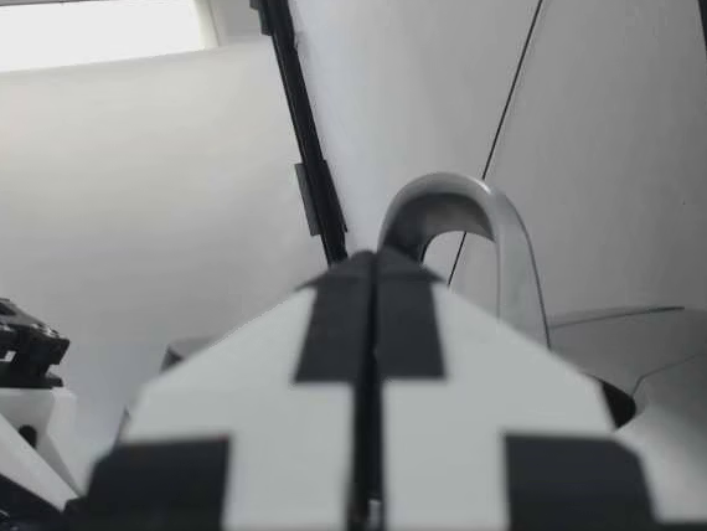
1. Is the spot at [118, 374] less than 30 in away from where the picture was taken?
Nope.
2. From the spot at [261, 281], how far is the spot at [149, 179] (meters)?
Estimated: 0.188 m.
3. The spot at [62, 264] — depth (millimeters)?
Its depth is about 979 mm.
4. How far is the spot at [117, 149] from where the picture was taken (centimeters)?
Estimated at 99.2 cm.
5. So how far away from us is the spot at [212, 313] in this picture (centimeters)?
The camera is 100.3 cm from the spot at [212, 313].
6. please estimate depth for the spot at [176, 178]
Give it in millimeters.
Around 998 mm.
